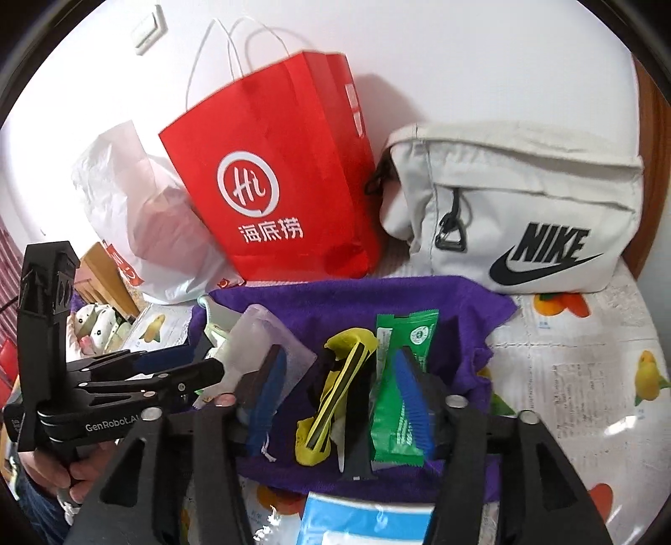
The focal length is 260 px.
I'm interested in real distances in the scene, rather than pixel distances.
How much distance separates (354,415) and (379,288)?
0.142 metres

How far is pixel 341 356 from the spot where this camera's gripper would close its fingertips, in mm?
58

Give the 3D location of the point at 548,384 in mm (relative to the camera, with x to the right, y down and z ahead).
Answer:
(194, 93, 170)

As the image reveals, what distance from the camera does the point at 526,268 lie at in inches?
8.32

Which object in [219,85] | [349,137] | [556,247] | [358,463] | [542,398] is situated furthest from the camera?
[219,85]

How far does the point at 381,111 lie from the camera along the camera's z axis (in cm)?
27.9

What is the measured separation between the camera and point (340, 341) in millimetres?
183

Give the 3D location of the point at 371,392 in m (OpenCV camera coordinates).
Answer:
(0.022, 0.076, 0.172)

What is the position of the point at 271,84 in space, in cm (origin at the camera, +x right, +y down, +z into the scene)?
(-6.4, -18.4, 17.7)

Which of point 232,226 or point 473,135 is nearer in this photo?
point 473,135

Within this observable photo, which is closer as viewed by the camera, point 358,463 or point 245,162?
point 358,463

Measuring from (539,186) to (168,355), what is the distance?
368 millimetres

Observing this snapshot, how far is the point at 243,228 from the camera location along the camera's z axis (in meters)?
0.314

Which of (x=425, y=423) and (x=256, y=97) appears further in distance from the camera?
(x=256, y=97)

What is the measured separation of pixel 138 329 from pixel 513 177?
63.3 centimetres

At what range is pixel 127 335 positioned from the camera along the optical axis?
1.302 ft

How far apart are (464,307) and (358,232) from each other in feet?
0.451

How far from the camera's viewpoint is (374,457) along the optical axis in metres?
0.141

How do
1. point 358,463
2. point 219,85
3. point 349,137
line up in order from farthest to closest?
point 219,85 > point 349,137 > point 358,463

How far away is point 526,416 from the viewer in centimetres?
6.2

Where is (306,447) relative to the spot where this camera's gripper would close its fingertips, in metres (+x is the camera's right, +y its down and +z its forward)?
(-0.023, 0.065, 0.008)

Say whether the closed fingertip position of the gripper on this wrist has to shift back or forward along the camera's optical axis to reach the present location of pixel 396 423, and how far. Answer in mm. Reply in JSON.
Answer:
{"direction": "forward", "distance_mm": 20}

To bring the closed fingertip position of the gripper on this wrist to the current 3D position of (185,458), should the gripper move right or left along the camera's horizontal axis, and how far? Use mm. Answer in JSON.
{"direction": "left", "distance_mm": 55}

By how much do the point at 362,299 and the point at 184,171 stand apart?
28.2cm

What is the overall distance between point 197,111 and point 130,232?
0.195 m

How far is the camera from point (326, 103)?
0.634 ft

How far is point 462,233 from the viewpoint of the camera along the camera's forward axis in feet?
0.742
